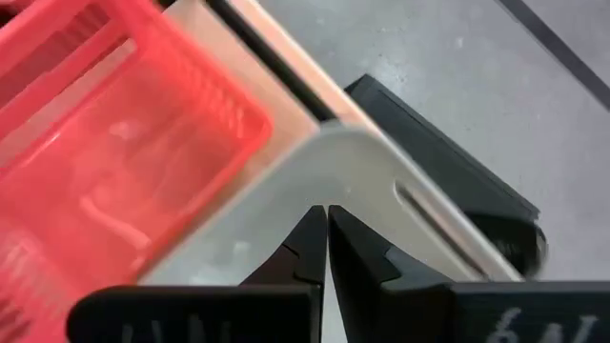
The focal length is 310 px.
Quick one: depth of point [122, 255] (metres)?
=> 0.204 metres, roughly.
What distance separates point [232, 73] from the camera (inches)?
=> I'd say 8.4 inches.
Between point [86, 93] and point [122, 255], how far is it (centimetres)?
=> 11.1 centimetres
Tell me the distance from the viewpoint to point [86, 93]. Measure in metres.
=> Roughly 0.205 metres.
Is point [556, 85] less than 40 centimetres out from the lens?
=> No
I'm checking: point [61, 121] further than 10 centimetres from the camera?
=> Yes
